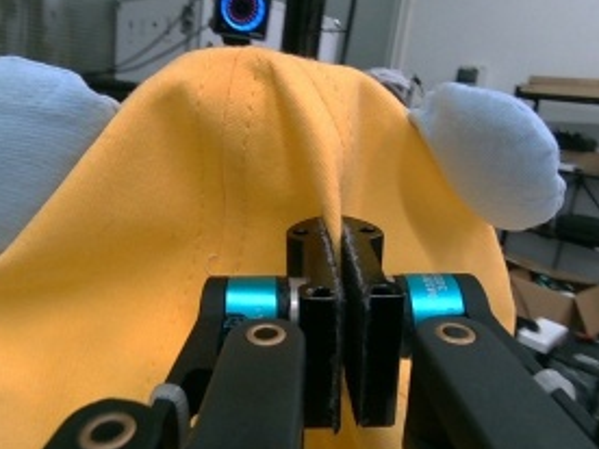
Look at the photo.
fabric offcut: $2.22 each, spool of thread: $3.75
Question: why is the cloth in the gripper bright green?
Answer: it's not green, it's yellow-orange

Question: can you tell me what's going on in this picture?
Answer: a black robot gripper is pinching a piece of yellow-orange fabric, with light blue fabric shapes on either side and a cluttered room behind.

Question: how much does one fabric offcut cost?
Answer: a fabric offcut costs $2.22.

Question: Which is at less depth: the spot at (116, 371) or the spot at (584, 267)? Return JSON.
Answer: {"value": "spot at (116, 371)"}

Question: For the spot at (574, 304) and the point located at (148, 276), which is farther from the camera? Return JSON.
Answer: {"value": "spot at (574, 304)"}

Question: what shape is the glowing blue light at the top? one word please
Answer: round

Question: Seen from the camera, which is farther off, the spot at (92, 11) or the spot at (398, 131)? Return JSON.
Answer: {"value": "spot at (92, 11)"}

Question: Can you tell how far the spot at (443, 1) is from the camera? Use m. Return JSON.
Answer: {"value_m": 3.48}

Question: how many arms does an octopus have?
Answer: eight arms

